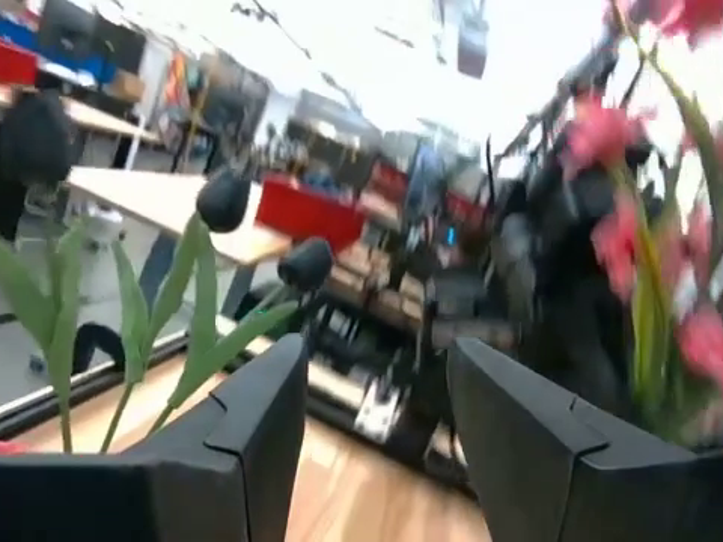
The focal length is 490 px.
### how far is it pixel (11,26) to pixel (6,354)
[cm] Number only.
276.8

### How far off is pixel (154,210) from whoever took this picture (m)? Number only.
1.582

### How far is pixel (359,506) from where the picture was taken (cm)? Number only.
57.5

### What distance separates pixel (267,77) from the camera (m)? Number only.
5.027

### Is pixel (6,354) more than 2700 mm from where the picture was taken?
No.

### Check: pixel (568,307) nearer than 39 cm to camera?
Yes.

